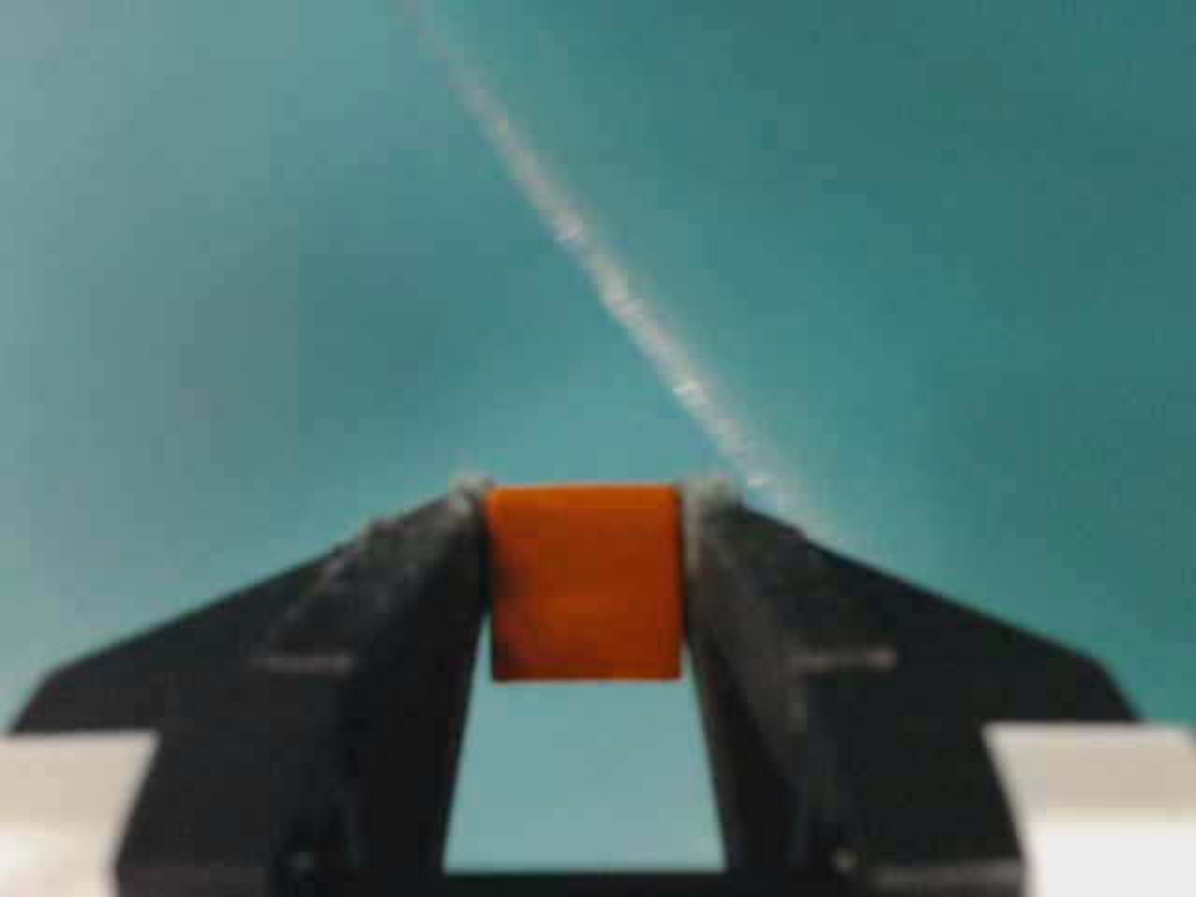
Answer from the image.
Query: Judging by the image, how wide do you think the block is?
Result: approx. 2.3 cm
